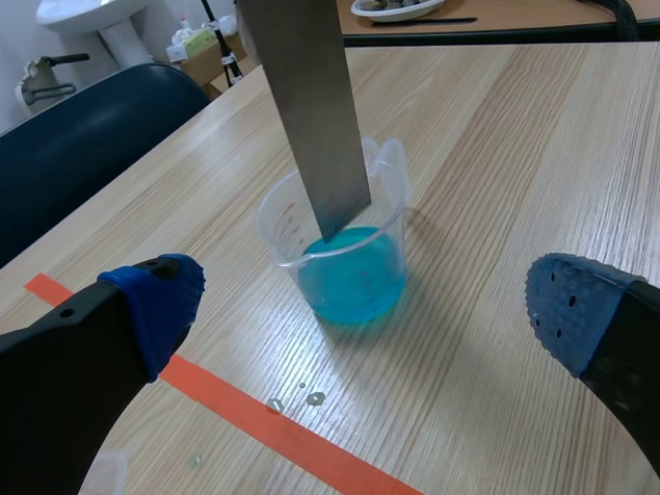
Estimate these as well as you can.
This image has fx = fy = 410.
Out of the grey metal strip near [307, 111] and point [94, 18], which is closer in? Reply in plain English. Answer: Looks like the grey metal strip near [307, 111].
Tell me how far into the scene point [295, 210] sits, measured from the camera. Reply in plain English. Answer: Looks like 292mm.
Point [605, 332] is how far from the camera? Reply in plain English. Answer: Approximately 78mm.
